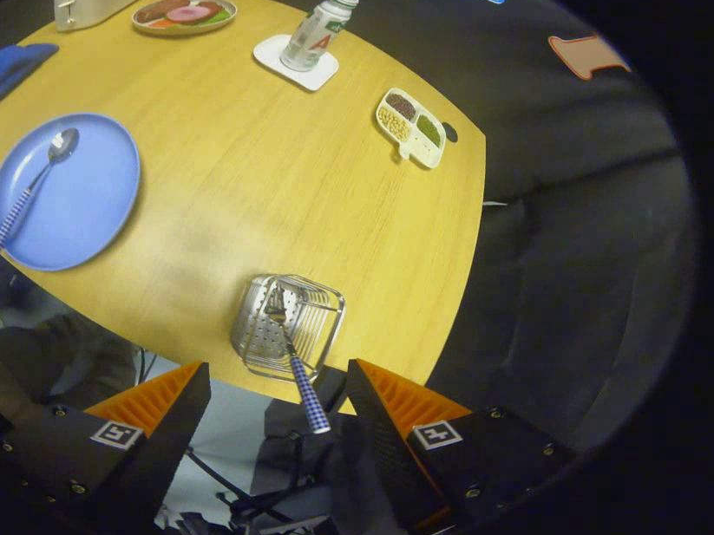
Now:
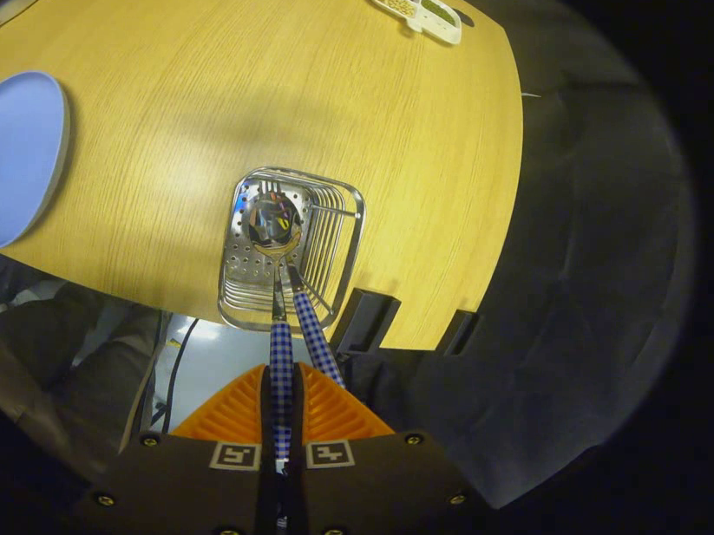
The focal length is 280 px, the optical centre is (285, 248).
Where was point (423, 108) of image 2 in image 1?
[396, 231]
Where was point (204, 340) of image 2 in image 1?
hidden
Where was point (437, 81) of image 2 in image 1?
[412, 206]
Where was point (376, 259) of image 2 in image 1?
[344, 344]
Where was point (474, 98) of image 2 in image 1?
[440, 219]
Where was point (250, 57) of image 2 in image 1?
[279, 176]
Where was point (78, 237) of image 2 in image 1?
[114, 285]
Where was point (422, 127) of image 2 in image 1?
[391, 246]
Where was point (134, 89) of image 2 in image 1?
[187, 179]
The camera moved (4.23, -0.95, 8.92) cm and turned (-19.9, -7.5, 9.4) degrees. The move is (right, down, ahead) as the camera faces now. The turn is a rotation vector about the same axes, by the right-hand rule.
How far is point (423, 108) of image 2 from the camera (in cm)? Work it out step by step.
Match in image 1: (396, 231)
Lens distortion: too large to triangulate
Depth ≈ 24.5 cm
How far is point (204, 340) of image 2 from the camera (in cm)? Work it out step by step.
Match in image 1: hidden, so can't triangulate
Depth ≈ 88.3 cm
